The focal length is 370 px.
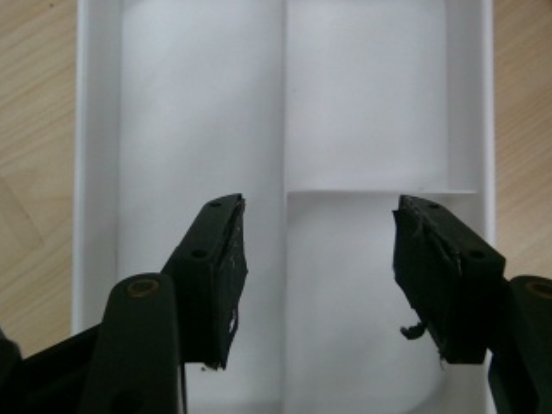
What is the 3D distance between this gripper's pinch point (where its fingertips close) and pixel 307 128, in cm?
7.1

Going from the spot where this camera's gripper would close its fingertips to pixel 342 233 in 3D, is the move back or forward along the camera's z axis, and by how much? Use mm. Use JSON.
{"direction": "forward", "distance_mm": 56}

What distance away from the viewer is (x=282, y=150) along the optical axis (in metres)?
0.169

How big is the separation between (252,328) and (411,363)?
0.240 ft

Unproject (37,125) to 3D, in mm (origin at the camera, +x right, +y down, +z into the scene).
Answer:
(-107, -37, 170)

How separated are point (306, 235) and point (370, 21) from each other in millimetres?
102

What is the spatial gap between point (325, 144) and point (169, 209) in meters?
0.076

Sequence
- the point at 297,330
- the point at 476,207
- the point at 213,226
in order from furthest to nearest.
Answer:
the point at 297,330 → the point at 476,207 → the point at 213,226

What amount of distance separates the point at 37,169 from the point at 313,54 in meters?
0.135

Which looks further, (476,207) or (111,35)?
(111,35)

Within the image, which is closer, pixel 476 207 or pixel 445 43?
pixel 476 207

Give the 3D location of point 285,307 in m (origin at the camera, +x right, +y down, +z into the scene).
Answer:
(0.004, 0.045, 0.168)

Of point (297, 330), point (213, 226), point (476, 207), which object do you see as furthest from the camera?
point (297, 330)

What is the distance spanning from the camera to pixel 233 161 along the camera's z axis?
6.68 inches

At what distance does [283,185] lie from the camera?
168 millimetres

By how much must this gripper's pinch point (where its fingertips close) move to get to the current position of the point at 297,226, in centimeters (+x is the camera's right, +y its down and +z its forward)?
(-0.5, 0.3, 5.7)

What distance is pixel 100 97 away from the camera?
0.160 metres

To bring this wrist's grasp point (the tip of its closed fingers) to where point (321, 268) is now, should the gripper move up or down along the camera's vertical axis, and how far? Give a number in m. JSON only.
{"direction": "down", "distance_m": 0.021}

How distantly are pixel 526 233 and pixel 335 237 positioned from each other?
0.287 feet

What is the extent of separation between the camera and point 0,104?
0.556 feet

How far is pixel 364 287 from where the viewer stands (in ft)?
0.550

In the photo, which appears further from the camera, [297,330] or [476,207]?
[297,330]

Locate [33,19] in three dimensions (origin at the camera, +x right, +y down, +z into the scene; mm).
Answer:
(-109, -84, 170)

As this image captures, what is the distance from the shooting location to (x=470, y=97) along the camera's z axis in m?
0.157

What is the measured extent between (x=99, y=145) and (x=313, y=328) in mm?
121

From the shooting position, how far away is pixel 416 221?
9.5 cm

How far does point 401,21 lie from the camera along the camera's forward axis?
0.169 meters
